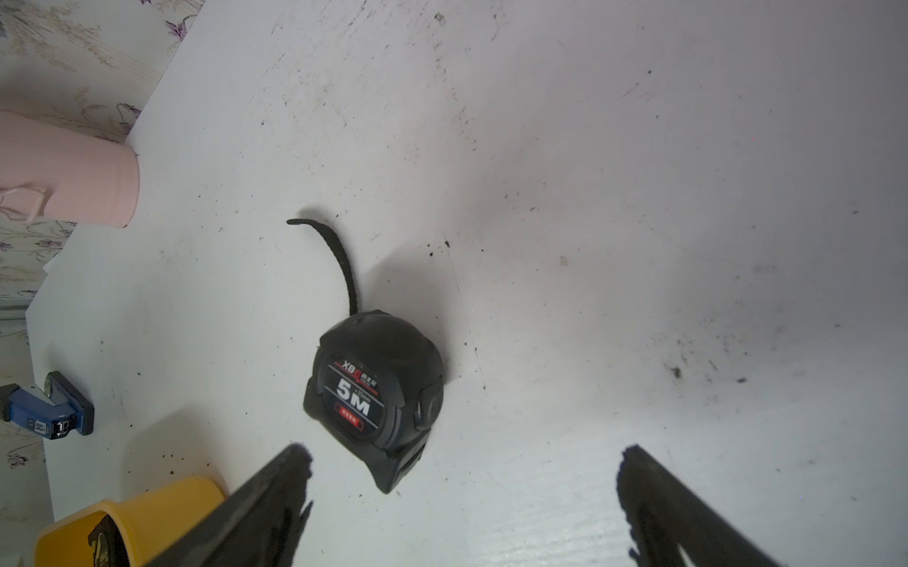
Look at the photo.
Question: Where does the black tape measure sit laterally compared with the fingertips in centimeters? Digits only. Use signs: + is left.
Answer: 3.9

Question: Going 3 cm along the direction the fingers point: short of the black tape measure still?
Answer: Yes.

